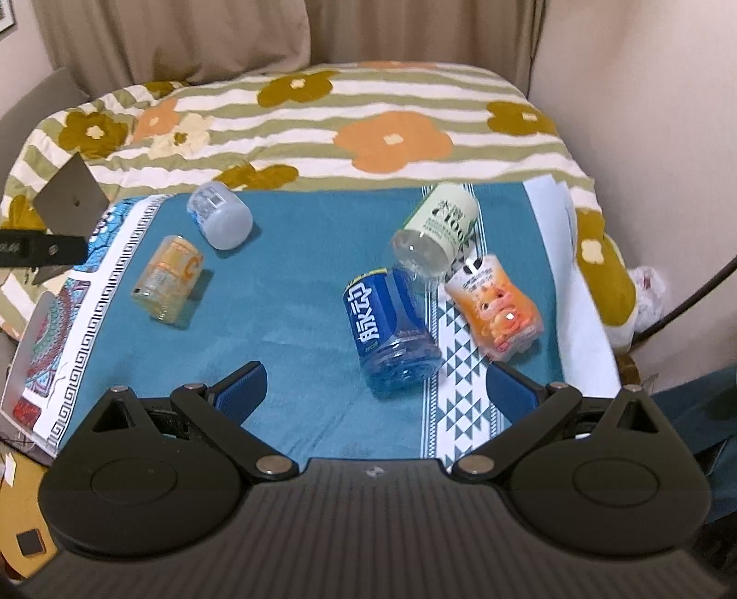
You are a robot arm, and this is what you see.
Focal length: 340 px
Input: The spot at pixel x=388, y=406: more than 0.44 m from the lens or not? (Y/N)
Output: N
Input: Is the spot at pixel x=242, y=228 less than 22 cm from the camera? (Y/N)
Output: N
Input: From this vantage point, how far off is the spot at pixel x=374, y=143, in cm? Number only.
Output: 79.3
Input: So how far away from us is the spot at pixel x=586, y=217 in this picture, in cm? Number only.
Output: 52.1
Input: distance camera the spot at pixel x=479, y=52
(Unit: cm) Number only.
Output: 115.4
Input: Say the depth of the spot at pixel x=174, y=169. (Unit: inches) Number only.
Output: 32.0
